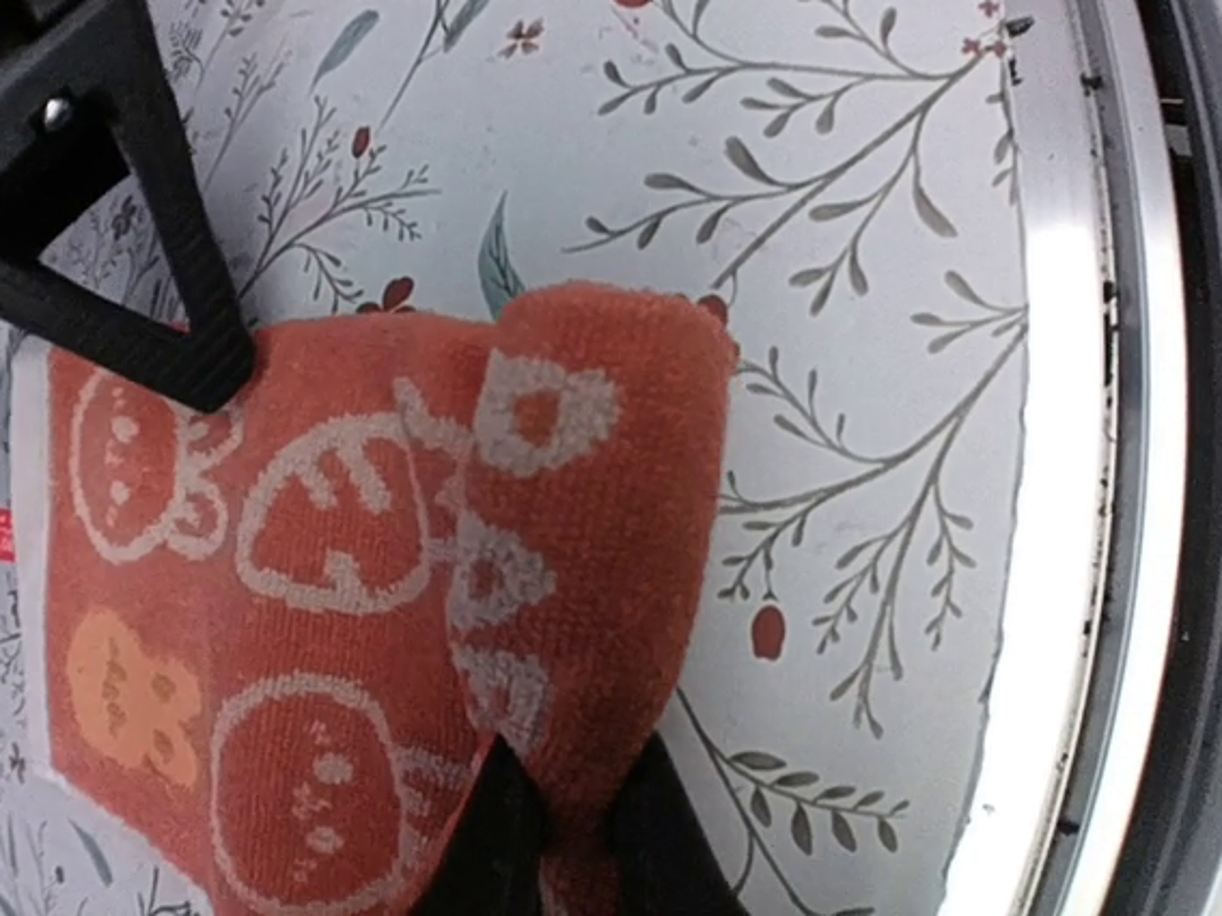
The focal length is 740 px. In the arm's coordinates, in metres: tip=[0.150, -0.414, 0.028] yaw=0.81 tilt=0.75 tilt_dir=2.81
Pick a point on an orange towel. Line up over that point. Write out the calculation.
Orange towel: at (432, 544)
Where the gripper would land: (577, 760)
Offset right in the picture ≈ -0.027 m
Offset up in the picture ≈ 0.031 m
Picture right, in the arm's axes = (cos(yaw), sin(yaw)) = (cos(0.81), sin(0.81)) = (0.689, 0.724)
Picture up, in the arm's axes = (-sin(yaw), cos(yaw)) = (-0.724, 0.689)
Move = offset right × picture right + offset up × picture up = -0.027 × (0.689, 0.724) + 0.031 × (-0.724, 0.689) = (-0.041, 0.002) m
Goal = tip + move = (0.150, -0.414) + (-0.041, 0.002) = (0.109, -0.412) m
Distance to move = √((-0.041)² + 0.002²) = 0.041 m
Lined up already (within 0.02 m)? 0.041 ≥ 0.02, so no
